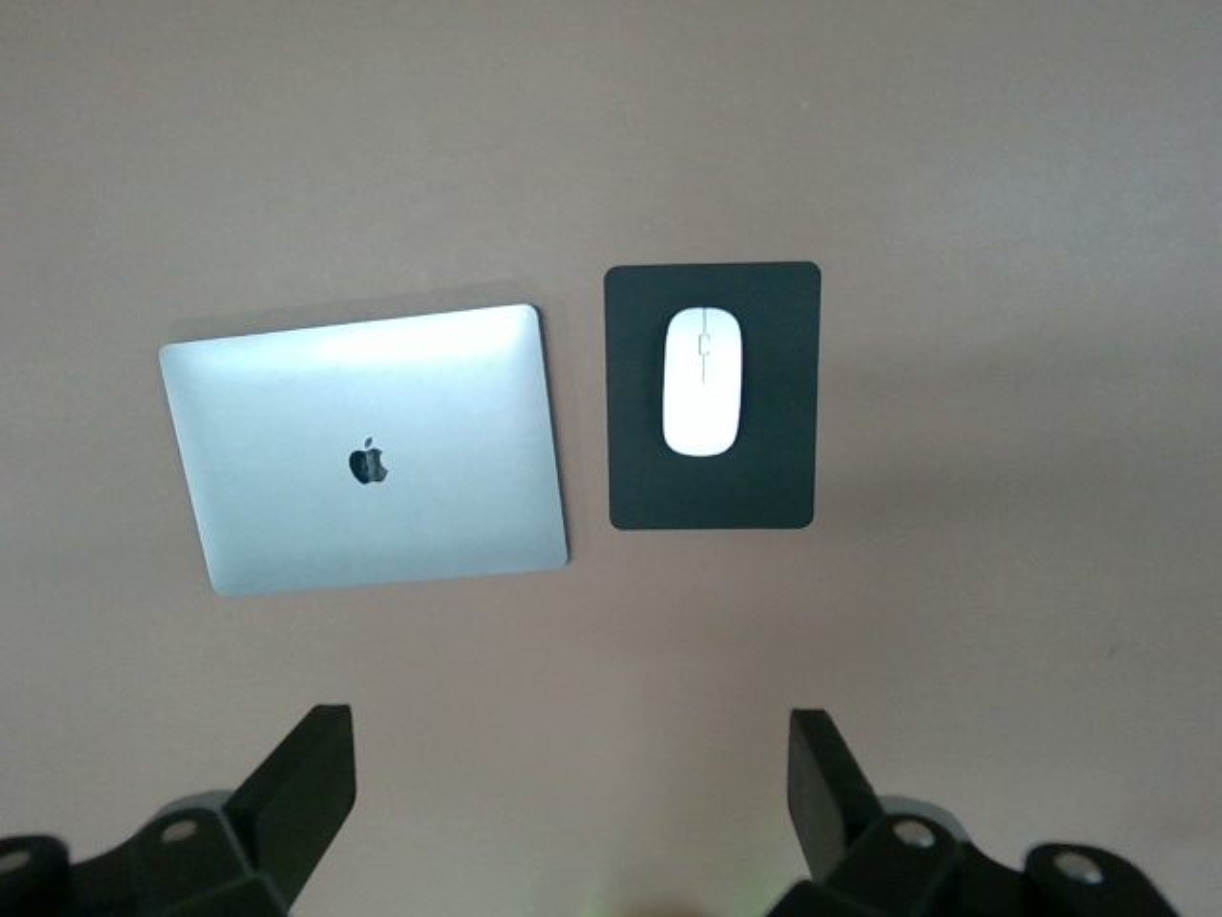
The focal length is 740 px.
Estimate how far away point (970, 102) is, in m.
0.530
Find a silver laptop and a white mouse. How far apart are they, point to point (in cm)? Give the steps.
Silver laptop: pixel (358, 453), depth ~ 59.1 cm
White mouse: pixel (701, 373), depth ~ 55.2 cm
Offset in the image plane ~ 27.6 cm
Depth offset = 59.1 - 55.2 = 3.9 cm
Straight-line distance = sqrt(offset in the image plane**2 + depth offset**2) = sqrt(27.6**2 + 3.9**2) = 27.9 cm
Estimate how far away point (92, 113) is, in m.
0.551
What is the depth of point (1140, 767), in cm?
63.4
